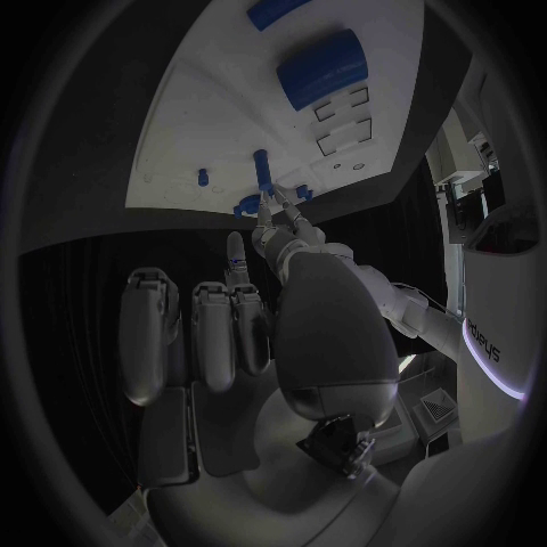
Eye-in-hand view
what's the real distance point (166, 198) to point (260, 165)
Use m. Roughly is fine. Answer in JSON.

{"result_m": 0.17}

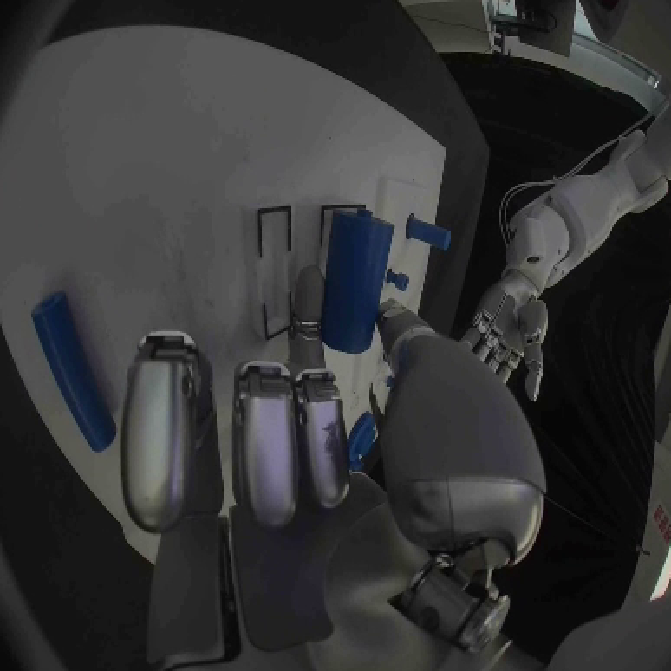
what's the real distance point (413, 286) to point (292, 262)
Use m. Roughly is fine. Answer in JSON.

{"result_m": 0.21}

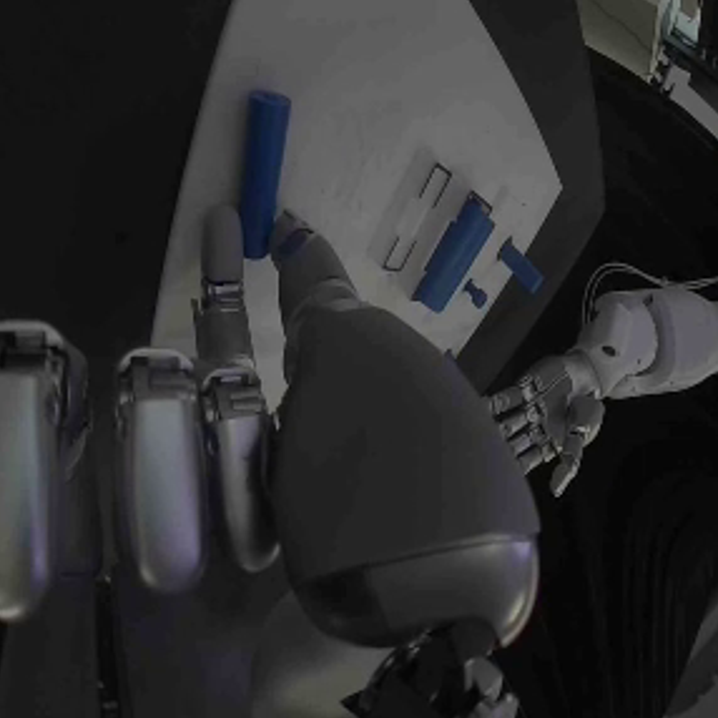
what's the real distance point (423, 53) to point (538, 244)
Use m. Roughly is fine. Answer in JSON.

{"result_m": 0.35}

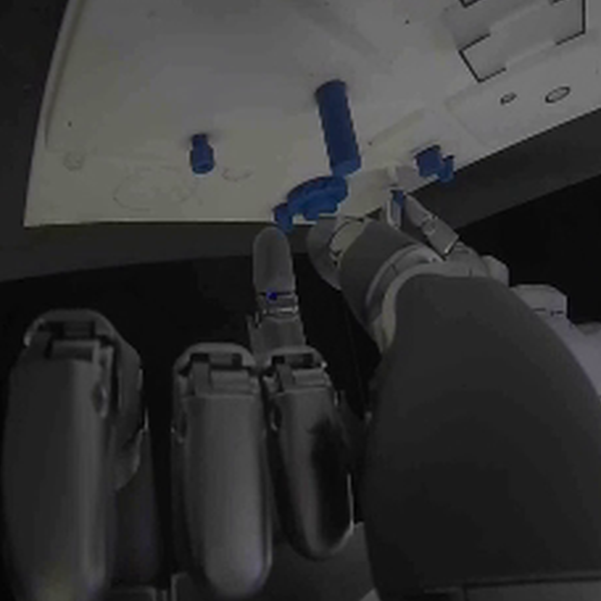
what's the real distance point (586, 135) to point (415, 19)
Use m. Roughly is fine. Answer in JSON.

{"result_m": 0.36}

